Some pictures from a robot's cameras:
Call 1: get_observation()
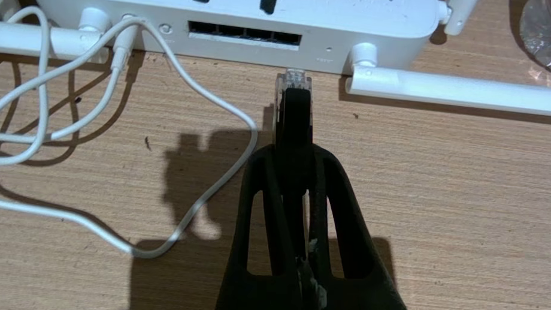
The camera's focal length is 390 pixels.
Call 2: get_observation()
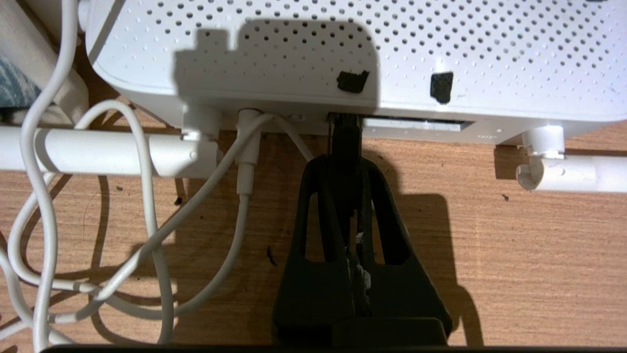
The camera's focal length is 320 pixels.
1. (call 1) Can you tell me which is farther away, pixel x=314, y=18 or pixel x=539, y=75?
Pixel x=539, y=75, I'd say.
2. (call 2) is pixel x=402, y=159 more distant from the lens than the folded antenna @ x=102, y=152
yes
